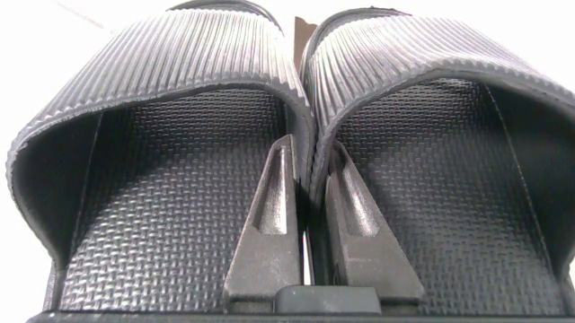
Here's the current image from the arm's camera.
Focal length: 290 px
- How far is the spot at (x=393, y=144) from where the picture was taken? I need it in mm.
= 160
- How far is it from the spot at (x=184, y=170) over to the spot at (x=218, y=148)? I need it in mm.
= 23
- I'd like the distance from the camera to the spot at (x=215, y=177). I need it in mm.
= 162
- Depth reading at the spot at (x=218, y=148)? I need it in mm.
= 167
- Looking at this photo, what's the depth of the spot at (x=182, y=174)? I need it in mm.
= 165
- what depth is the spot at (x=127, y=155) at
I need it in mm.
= 164
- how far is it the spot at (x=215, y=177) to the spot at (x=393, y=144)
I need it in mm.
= 100
